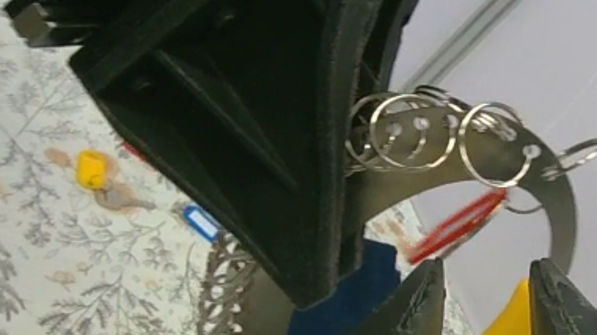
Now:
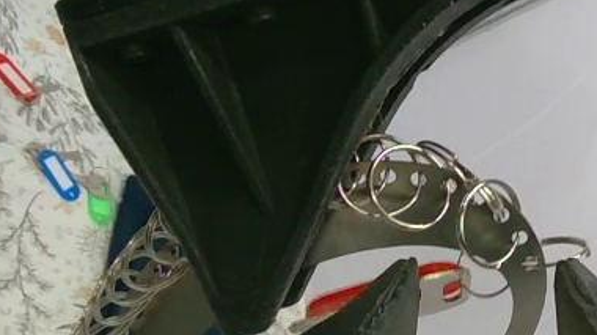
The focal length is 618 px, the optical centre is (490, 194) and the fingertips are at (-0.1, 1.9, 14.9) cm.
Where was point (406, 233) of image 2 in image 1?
[425, 175]
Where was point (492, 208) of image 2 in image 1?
[496, 131]
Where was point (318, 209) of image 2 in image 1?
[332, 175]
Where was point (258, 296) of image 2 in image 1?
[311, 266]
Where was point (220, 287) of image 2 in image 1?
[278, 264]
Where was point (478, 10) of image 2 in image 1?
out of view
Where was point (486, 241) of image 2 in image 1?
[504, 162]
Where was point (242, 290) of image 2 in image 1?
[296, 263]
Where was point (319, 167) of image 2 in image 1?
[318, 136]
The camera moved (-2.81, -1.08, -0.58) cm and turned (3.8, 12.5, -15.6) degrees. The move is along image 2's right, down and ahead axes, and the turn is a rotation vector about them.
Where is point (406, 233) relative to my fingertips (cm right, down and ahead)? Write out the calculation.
In image 1: (425, 175)
Lens distortion: small
Corrected for the turn = (425, 175) rotated by (-3.8, -12.5, 15.6) degrees = (287, 179)
Parallax in x = 287 - 406 = -119 px
Pixels from centre = 287 - 490 = -203 px
Depth = (focal length * move right - pixels from centre * move ahead) / parallax = (618 * (-2.81) - (-203) * (-0.58)) / (-119) = (-1736.58 - 117.74) / (-119) = -1854.32 / (-119) = 15.6 cm
Right of the camera = (x - centre x) * depth / focal length = (406 - 490) * 15.6 / 618 = -2.1 cm
Down from the camera = (y - centre y) * depth / focal length = (233 - 194) * 15.6 / 618 = 1.0 cm
Offset = (right, down, depth) - fingertips = (-2.1, 1.0, 15.6) - (-0.1, 1.9, 14.9) = (-2.0, -0.9, 0.7) cm
Between the fingers? maybe
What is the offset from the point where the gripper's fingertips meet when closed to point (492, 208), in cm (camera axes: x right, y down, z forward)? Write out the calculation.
In image 1: (496, 131)
Lens distortion: small
Corrected for the turn = (496, 131) rotated by (-3.8, -12.5, 15.6) degrees = (373, 157)
Parallax in x = 373 - 492 = -119 px
Pixels from centre = 373 - 490 = -117 px
Depth = (focal length * move right - pixels from centre * move ahead) / parallax = (618 * (-2.81) - (-117) * (-0.58)) / (-119) = (-1736.58 - 67.86) / (-119) = -1804.44 / (-119) = 15.2 cm
Right of the camera = (x - centre x) * depth / focal length = (492 - 490) * 15.2 / 618 = 0.0 cm
Down from the camera = (y - centre y) * depth / focal length = (208 - 194) * 15.2 / 618 = 0.3 cm
Offset = (right, down, depth) - fingertips = (0.0, 0.3, 15.2) - (-0.1, 1.9, 14.9) = (0.1, -1.6, 0.3) cm
Between the fingers? maybe
